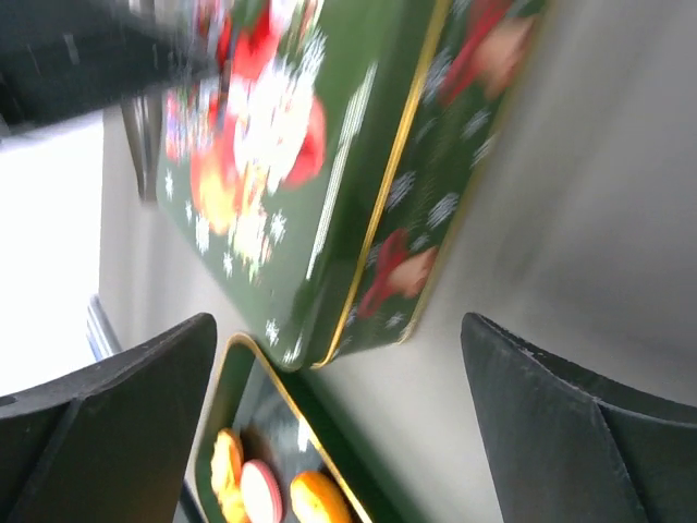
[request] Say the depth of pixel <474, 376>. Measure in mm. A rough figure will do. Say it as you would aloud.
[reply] One hundred thirty-five millimetres
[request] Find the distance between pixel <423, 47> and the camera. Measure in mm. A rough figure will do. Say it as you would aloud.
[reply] One hundred thirteen millimetres
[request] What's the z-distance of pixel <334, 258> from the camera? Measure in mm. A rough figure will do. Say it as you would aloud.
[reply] One hundred thirty-nine millimetres
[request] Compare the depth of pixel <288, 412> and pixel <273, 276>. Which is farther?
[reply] Pixel <288, 412>
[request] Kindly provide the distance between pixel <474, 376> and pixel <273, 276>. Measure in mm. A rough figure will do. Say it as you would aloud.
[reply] Seventy-nine millimetres
